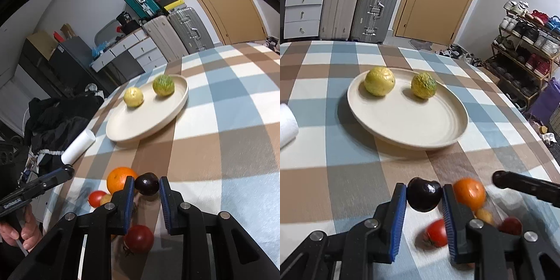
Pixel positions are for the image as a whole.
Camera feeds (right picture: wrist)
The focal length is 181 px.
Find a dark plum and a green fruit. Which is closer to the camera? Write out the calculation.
Dark plum: pixel (423, 199), depth ≈ 12.0 cm
Green fruit: pixel (423, 86), depth ≈ 34.3 cm
Comparison: 12.0 < 34.3
Closer: dark plum
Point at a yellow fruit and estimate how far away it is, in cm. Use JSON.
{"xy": [379, 81], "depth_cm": 29.4}
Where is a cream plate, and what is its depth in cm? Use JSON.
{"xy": [423, 131], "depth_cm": 30.9}
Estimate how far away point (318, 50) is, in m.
0.403
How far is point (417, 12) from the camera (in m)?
2.039
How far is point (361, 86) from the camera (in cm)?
32.2
